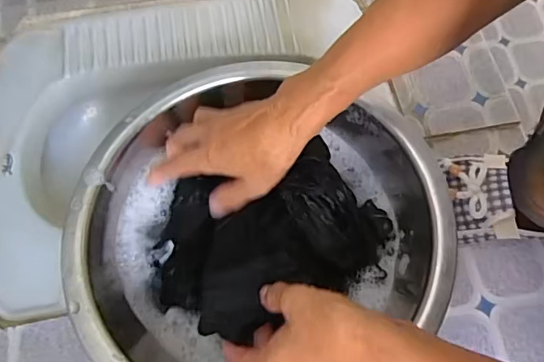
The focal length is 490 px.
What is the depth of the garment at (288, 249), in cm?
45.0
